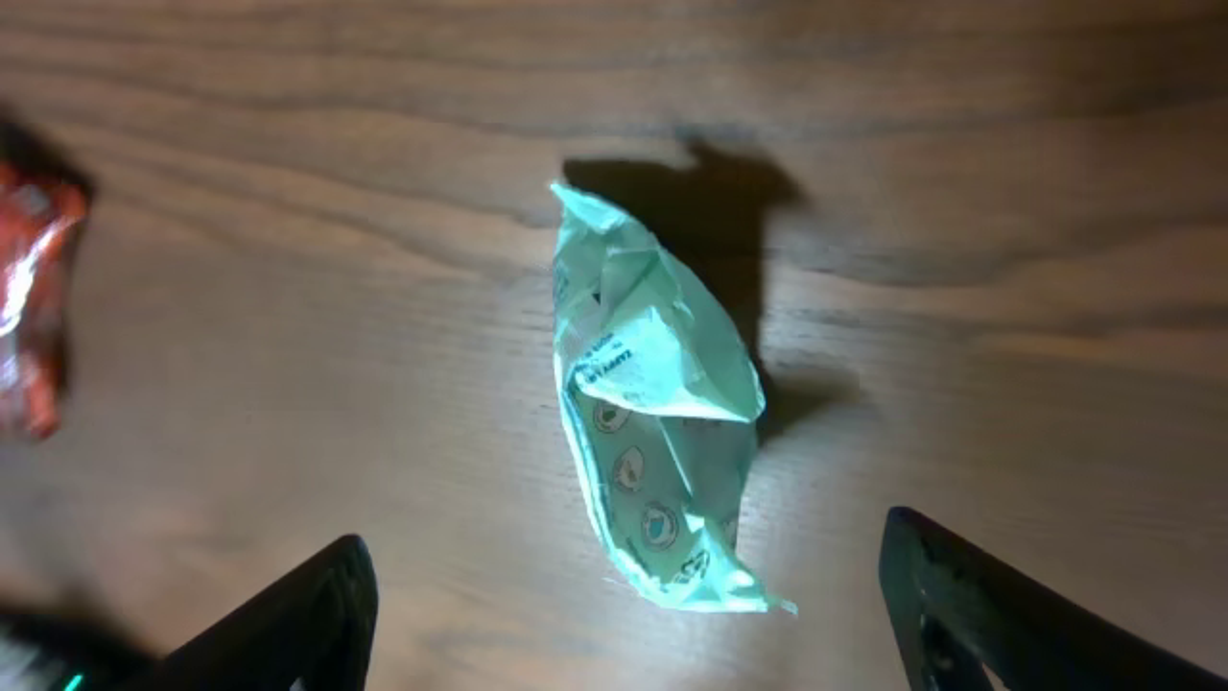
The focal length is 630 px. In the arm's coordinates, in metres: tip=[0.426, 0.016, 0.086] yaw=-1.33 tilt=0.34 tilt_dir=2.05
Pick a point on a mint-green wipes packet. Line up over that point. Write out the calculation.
Mint-green wipes packet: at (655, 371)
Going straight down, the gripper lands at: (678, 409)
Error right in the picture: about -0.005 m
Error up in the picture: about 0.008 m
Picture right, in the arm's axes = (cos(yaw), sin(yaw)) = (cos(-1.33), sin(-1.33)) = (0.238, -0.971)
Picture up, in the arm's axes = (-sin(yaw), cos(yaw)) = (0.971, 0.238)
Move = error right * picture right + error up * picture up = -0.005 * (0.238, -0.971) + 0.008 * (0.971, 0.238) = (0.007, 0.007) m
Goal = tip + move = (0.426, 0.016) + (0.007, 0.007) = (0.433, 0.023) m
Length of the move = sqrt(0.007^2 + 0.007^2) = 0.010 m
Lined up already (within 0.02 m)? 0.010 < 0.02, so yes
